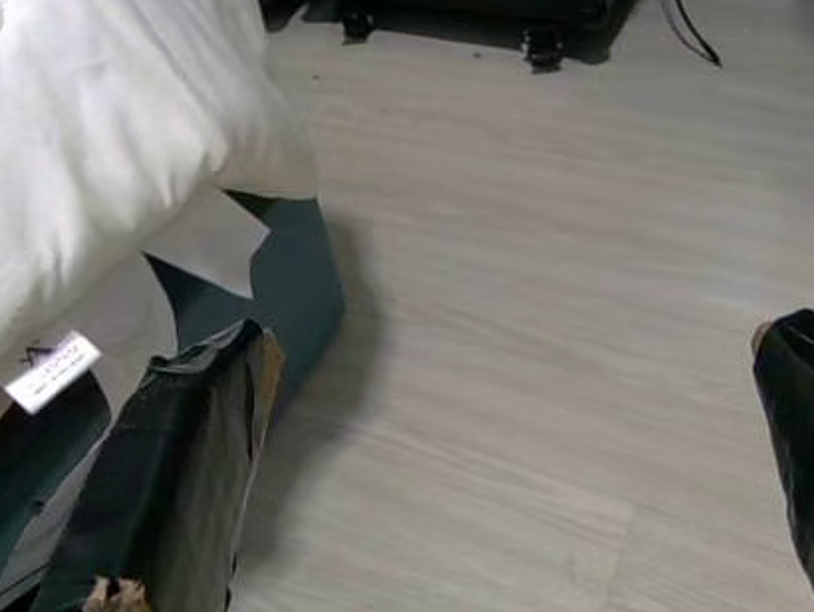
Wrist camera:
### the small label at (36, 374), width
Use cm.
I'd say 2.3 cm.

